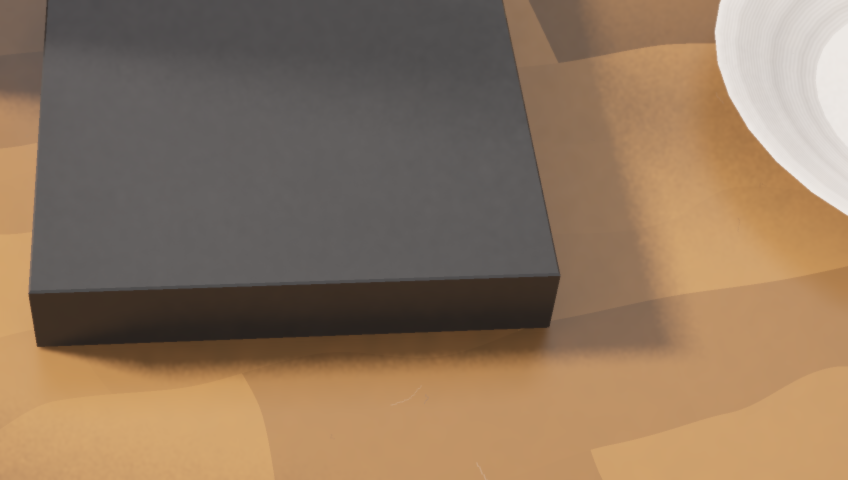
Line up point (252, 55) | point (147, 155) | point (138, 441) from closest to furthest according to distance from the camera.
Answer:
point (138, 441) → point (147, 155) → point (252, 55)

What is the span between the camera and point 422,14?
0.707 m

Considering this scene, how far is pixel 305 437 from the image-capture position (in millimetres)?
600

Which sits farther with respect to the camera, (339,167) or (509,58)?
(509,58)

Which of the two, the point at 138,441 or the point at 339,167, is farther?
the point at 339,167

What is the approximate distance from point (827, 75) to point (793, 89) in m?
0.025

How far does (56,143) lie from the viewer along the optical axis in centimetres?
64.1

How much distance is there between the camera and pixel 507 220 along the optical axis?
2.076ft

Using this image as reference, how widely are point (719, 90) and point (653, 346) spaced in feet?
0.504

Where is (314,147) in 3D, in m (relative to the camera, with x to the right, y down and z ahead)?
(-0.043, -0.037, 0.650)

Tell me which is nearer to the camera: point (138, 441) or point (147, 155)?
point (138, 441)

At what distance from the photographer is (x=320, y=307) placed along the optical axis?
24.27 inches

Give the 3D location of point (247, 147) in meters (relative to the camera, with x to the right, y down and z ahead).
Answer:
(-0.069, -0.036, 0.647)

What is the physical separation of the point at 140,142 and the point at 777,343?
0.262 m

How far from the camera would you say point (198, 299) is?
605 mm

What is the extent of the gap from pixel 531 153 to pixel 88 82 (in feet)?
0.594

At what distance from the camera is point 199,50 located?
0.682 m

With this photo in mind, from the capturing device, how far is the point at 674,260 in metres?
0.670

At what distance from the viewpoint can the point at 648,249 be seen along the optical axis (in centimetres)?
67.3

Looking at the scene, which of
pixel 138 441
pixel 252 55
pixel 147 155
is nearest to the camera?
pixel 138 441

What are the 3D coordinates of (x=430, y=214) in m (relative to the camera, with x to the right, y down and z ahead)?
(0.002, -0.010, 0.632)

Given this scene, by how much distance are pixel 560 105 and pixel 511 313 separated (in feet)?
0.429
